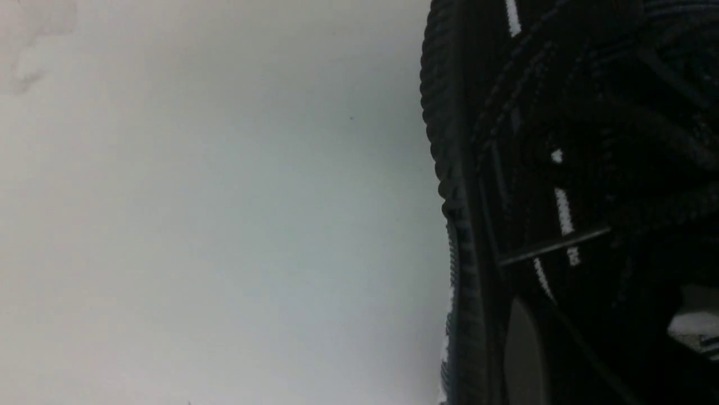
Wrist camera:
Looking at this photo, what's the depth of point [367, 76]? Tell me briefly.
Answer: Seen from the camera, point [367, 76] lies at a depth of 0.230m.
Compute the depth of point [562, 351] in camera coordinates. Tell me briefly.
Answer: The camera sees point [562, 351] at a depth of 0.088m.
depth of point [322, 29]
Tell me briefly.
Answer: The distance from the camera to point [322, 29] is 0.232m.
